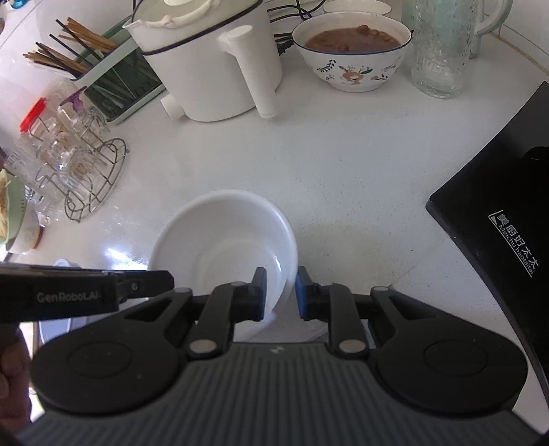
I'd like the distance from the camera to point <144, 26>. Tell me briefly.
It's roughly 18.8 cm from the lens.
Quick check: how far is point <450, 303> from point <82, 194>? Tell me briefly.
Just about 51.6 cm.
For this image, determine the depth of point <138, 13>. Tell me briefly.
I'd say 22.0 cm.
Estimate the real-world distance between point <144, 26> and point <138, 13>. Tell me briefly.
I get 8.5 cm.
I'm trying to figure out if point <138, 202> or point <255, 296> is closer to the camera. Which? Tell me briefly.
Point <255, 296> is closer.
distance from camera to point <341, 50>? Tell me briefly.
Looks like 26.8 cm.
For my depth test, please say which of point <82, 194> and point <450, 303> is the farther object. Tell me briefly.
Point <82, 194> is the farther one.
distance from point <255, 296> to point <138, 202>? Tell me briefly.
roughly 27.2 cm
